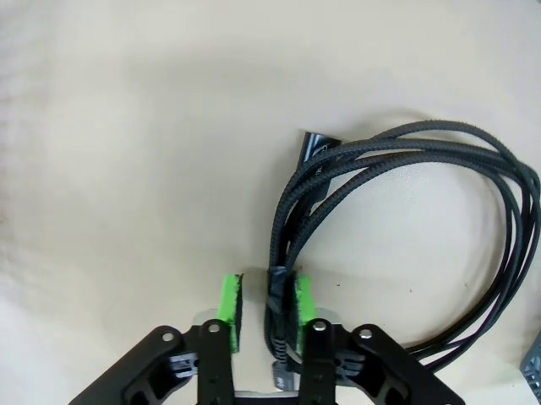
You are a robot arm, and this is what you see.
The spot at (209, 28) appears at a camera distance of 5 inches.
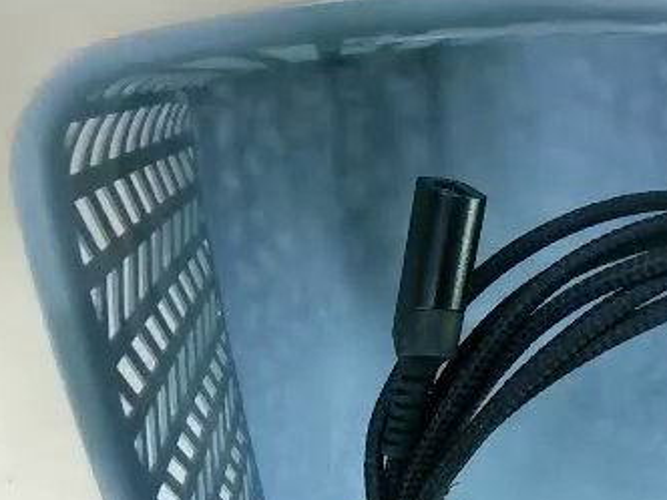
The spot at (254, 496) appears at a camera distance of 11 inches.
